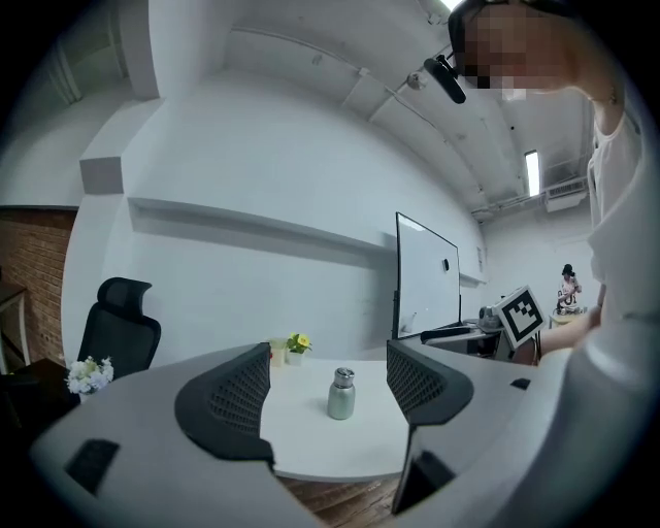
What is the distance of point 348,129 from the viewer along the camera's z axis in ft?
4.026

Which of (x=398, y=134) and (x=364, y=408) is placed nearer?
(x=364, y=408)

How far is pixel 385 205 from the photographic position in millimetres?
1261

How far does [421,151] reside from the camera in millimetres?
1801

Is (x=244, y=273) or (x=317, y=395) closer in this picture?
(x=317, y=395)

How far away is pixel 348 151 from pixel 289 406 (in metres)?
1.658

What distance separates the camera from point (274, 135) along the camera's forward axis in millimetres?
862

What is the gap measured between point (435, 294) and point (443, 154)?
2192 millimetres

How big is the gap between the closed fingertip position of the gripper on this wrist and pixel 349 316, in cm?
107.7

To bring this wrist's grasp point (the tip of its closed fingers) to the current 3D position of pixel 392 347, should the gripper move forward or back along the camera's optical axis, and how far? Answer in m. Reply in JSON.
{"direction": "back", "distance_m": 0.032}

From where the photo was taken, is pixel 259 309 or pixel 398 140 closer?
pixel 259 309

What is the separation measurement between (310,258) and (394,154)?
1636mm

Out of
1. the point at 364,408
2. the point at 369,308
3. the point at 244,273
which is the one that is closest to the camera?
the point at 364,408

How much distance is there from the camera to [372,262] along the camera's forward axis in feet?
4.259

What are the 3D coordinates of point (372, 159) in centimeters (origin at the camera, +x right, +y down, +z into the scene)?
(42.2, -103.9, 130.5)

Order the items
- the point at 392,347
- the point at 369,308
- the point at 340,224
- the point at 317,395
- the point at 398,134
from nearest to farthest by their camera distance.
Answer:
the point at 392,347, the point at 317,395, the point at 340,224, the point at 369,308, the point at 398,134

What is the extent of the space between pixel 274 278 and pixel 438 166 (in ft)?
9.690

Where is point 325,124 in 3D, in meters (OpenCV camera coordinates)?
(-0.034, -1.266, 1.100)

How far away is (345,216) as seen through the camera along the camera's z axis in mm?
1036

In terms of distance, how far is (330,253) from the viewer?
111.4cm

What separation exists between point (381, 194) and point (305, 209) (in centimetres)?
75.8

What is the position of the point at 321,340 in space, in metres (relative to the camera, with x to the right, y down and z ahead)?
(-0.054, 0.511, 1.003)

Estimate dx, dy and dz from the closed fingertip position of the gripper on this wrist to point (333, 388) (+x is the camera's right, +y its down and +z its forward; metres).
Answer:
(0.004, 0.277, 0.247)

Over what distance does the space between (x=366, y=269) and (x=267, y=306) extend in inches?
31.64

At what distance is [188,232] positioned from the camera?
0.698 meters

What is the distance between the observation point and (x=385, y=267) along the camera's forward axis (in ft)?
4.463

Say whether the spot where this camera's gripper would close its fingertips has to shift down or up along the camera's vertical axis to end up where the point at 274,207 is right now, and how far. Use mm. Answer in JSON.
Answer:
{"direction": "up", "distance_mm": 380}
